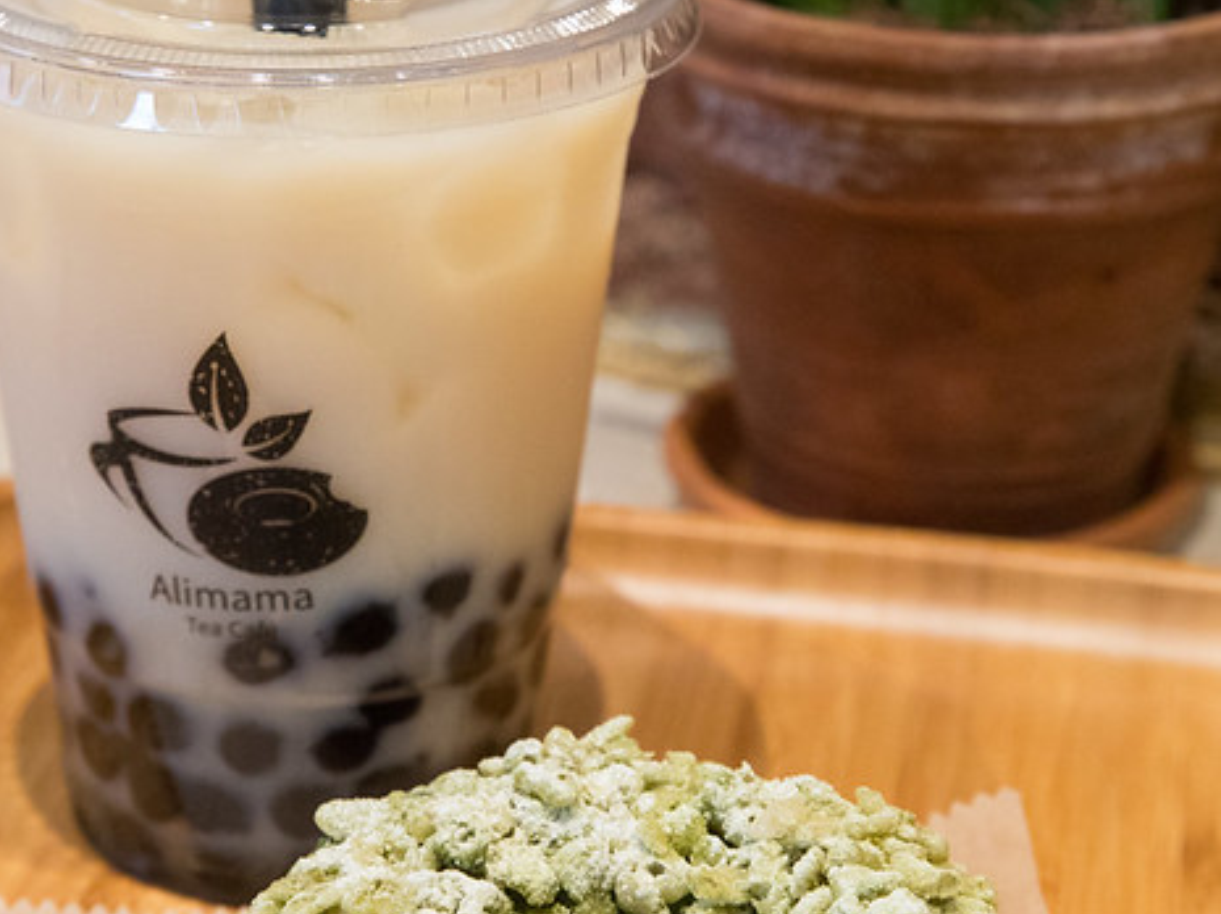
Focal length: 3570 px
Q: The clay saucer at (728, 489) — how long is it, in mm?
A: approximately 87 mm
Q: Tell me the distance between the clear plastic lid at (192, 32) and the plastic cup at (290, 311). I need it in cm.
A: approximately 3.5 cm
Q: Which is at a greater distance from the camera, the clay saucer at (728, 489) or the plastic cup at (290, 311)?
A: the clay saucer
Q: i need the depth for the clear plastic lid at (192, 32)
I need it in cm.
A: approximately 41.9 cm
